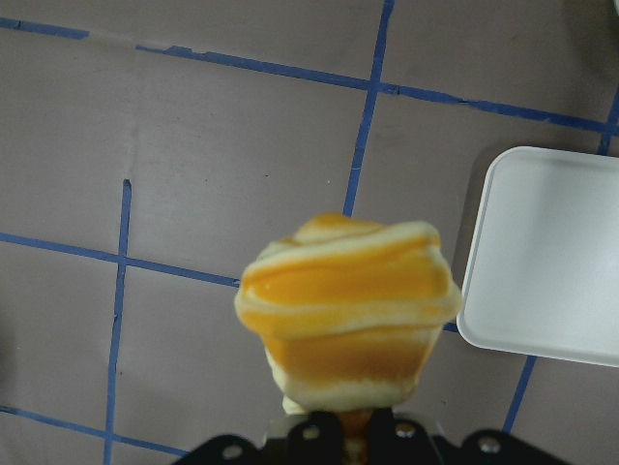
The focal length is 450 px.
[request] I wonder if the point at (526,353) is further away from the camera than the point at (103,422). Return JSON.
[reply] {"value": false}
[request] Where along the depth axis is the point at (14,172), counting from the camera (inches)? Return JSON.
[reply] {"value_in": 20.2}
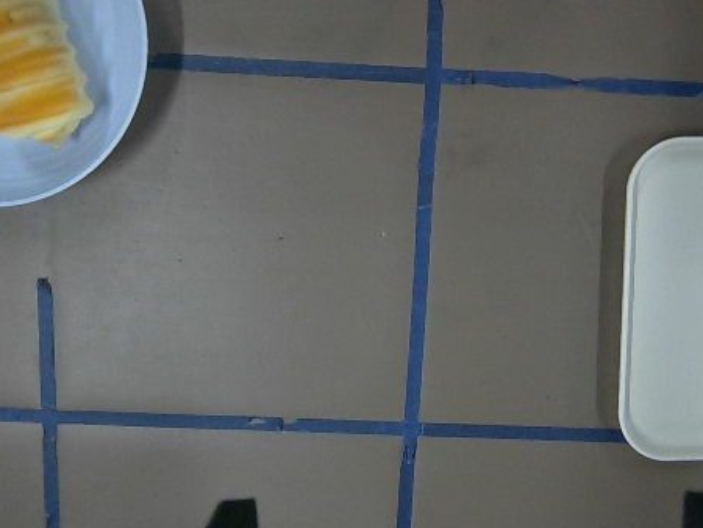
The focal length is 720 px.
[request] Where along the depth axis is the point at (635,231), counting from the camera (inches)? Return JSON.
[reply] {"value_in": 18.2}
